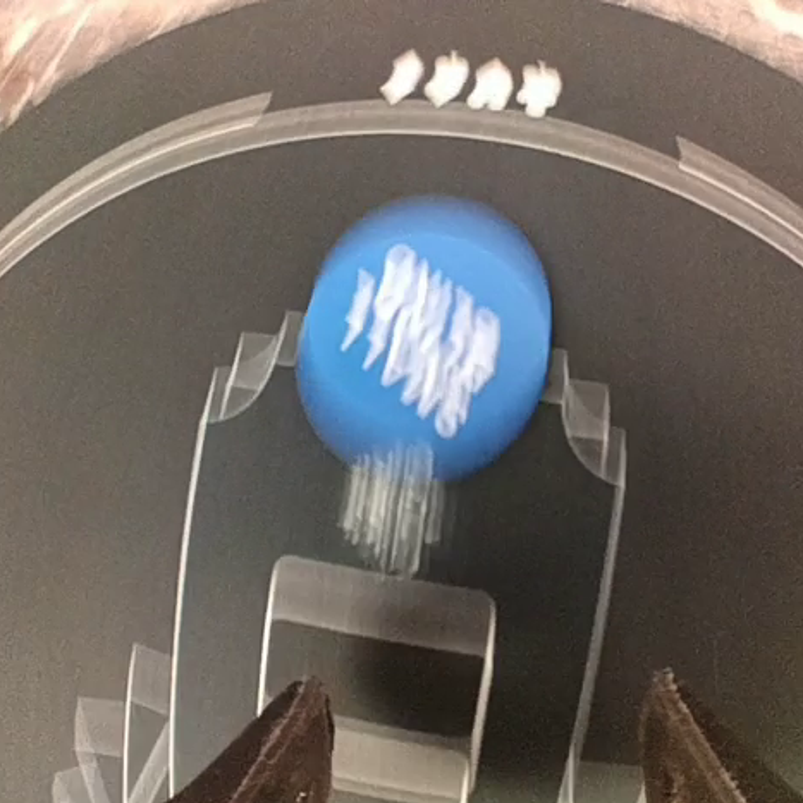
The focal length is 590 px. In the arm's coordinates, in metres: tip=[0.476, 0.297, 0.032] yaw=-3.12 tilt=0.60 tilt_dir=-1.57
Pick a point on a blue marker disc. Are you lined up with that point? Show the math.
Blue marker disc: at (425, 331)
Spot straight below the gripper: (486, 687)
Gap right in the picture ≈ -0.011 m
Gap up in the picture ≈ 0.070 m
Picture right, in the arm's axes = (cos(yaw), sin(yaw)) = (cos(-3.12), sin(-3.12)) = (-1.000, -0.022)
Picture up, in the arm's axes = (-sin(yaw), cos(yaw)) = (0.022, -1.000)
Move = gap right · picture right + gap up · picture up = -0.011 · (-1.000, -0.022) + 0.070 · (0.022, -1.000) = (0.013, -0.070) m
Target = tip + move = (0.476, 0.297) + (0.013, -0.070) = (0.489, 0.227) m
Distance to move = √(0.013² + (-0.070)²) = 0.071 m
Lined up (within 0.02 m)? 0.071 ≥ 0.02, so no
